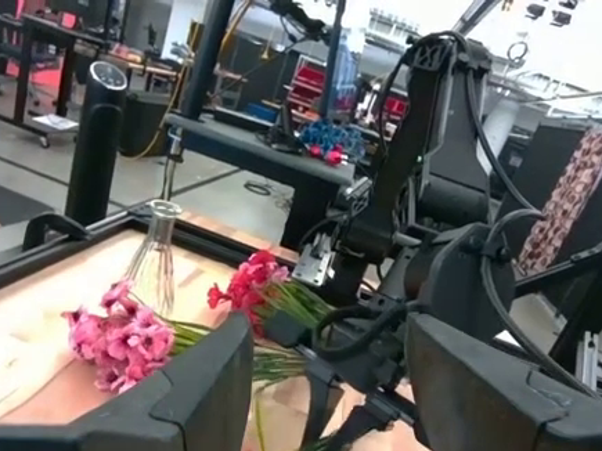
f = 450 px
Query: pointing at the pink sprig near 122,341: required horizontal and vertical move
Measure in millimeters. Answer in a sentence.
Result: Adjust 159 millimeters to the left and 151 millimeters down.
